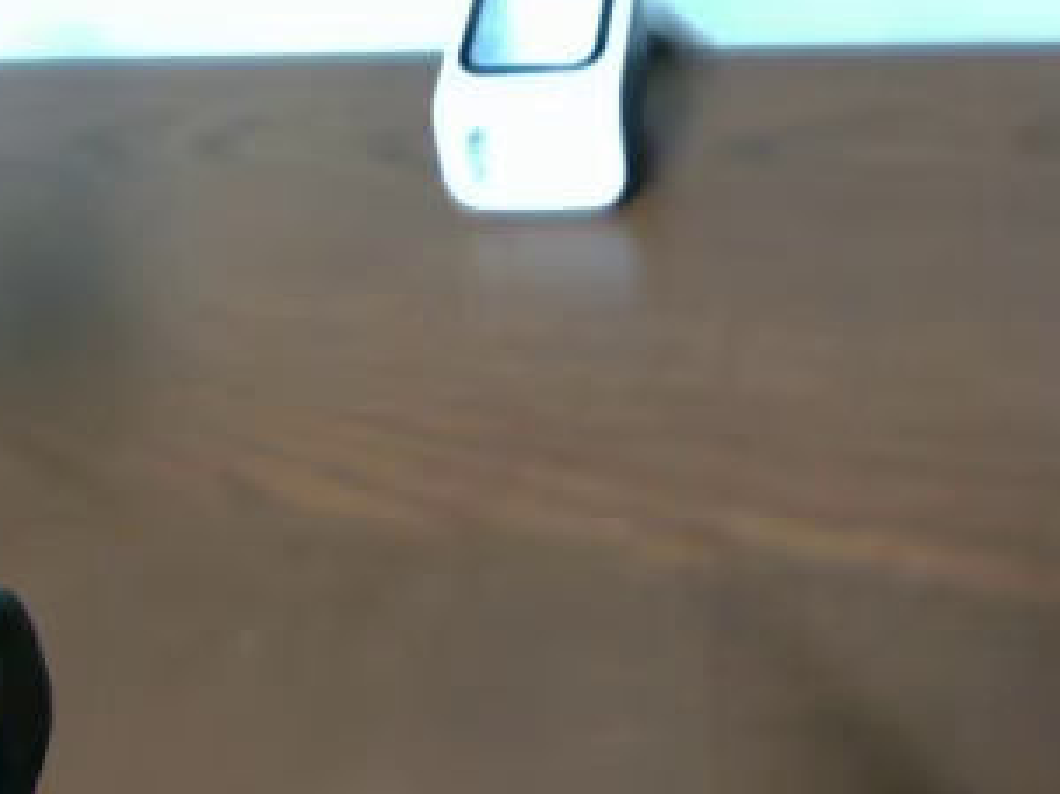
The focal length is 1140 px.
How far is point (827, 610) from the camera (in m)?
0.34
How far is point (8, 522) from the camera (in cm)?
43.3
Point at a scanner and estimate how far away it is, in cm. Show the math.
Location: (536, 78)
Edges: (439, 78), (638, 78)
Span in pixels = 638 - 439 = 199 px
Actual span ≈ 9.2 cm
Distance = focal length · actual span / span in pixels = 1140 · 9.2 / 199 = 52.7 cm
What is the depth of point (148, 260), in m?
0.56
